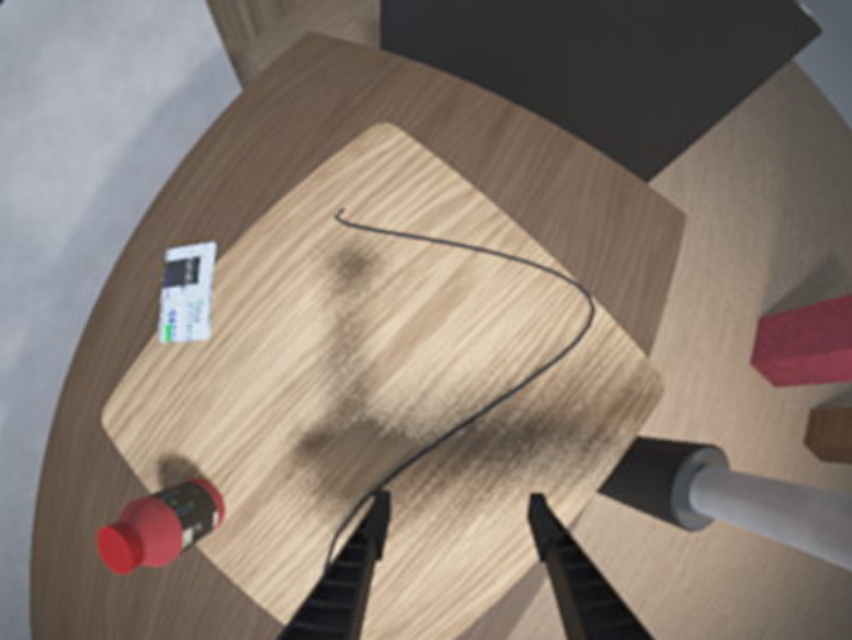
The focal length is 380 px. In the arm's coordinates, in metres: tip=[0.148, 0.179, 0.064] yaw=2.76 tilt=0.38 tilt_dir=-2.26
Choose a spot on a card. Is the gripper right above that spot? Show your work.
Card: at (187, 294)
Going straight down, the gripper lands at: (434, 462)
Error right in the image ≈ -0.221 m
Error up in the image ≈ 0.128 m
Image right, in the arm's axes = (cos(yaw), sin(yaw)) = (cos(2.76), sin(2.76)) = (-0.928, 0.372)
Image up, in the arm's axes = (-sin(yaw), cos(yaw)) = (-0.372, -0.928)
Move = error right * image right + error up * image up = -0.221 * (-0.928, 0.372) + 0.128 * (-0.372, -0.928) = (0.157, -0.201) m
Goal = tip + move = (0.148, 0.179) + (0.157, -0.201) = (0.305, -0.022) m
Length of the move = sqrt(0.157^2 + (-0.201)^2) = 0.255 m
Lined up (within 0.02 m)? 0.255 >= 0.02, so no
